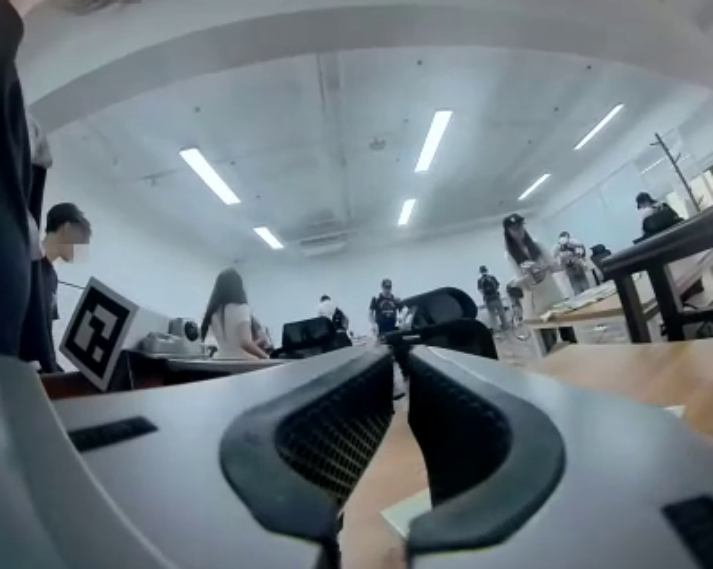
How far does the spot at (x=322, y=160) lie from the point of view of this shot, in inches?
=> Maybe 147.2 inches.
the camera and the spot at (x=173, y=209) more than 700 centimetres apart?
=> no
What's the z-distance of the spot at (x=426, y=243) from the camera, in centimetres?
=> 577.9 centimetres.
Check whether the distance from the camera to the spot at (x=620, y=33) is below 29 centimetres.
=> no
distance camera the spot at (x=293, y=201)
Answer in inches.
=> Close to 187.3 inches.
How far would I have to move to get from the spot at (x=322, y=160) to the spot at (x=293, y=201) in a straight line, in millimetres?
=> 1241 millimetres
